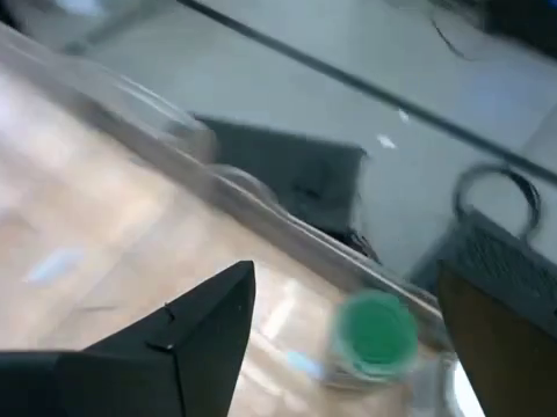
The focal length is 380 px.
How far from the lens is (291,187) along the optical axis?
0.871 metres

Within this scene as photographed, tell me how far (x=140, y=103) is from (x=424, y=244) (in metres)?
1.046

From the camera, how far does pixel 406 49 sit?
1.754 metres

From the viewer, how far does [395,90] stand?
160.8 cm

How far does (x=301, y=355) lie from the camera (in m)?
0.289

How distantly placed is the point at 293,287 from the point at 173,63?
5.525ft

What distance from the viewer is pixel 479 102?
1.551 meters

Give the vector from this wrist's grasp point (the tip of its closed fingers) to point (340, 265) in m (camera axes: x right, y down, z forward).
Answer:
(0.033, 0.029, 0.203)

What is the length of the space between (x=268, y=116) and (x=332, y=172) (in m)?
0.744

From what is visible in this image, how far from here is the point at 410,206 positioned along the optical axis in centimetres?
129.2

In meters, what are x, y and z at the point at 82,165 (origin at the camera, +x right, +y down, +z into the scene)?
(-0.197, -0.044, 0.394)

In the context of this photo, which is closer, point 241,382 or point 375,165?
point 241,382

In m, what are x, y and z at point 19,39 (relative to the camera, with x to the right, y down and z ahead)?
(-0.316, -0.207, 0.481)

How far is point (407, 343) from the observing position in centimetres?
18.8

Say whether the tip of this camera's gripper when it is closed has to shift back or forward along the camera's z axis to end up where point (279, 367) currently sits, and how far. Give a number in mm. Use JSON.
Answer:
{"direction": "forward", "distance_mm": 177}

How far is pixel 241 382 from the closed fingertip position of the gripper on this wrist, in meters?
0.211

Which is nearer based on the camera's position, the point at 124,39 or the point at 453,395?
the point at 453,395

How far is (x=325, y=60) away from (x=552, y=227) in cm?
116.8

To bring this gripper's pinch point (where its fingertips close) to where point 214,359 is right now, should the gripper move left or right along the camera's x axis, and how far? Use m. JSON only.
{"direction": "left", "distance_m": 0.032}

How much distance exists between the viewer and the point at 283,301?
311 millimetres

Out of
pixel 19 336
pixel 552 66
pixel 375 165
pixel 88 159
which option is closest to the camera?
pixel 19 336

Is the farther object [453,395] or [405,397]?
[405,397]

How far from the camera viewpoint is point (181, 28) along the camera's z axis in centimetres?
189.2

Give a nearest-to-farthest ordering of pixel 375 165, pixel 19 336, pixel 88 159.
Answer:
pixel 19 336
pixel 88 159
pixel 375 165

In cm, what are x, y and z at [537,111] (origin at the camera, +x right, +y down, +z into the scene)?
(111.1, -41.6, 151.0)

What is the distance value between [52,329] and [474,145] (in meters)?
1.518

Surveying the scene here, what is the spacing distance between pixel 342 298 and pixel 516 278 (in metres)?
0.459
